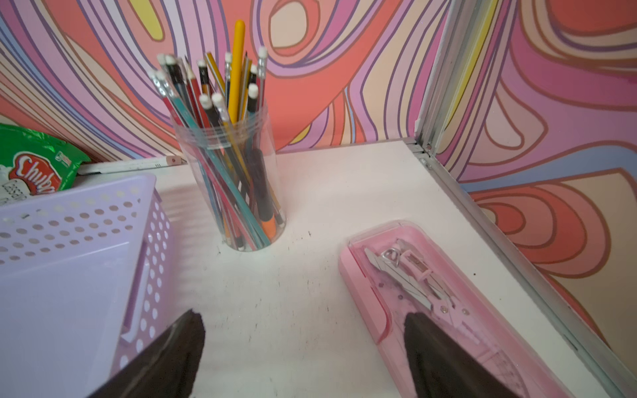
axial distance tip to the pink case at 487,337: 58 mm.
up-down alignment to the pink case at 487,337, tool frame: Down by 94 mm.
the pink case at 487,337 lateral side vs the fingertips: Right.
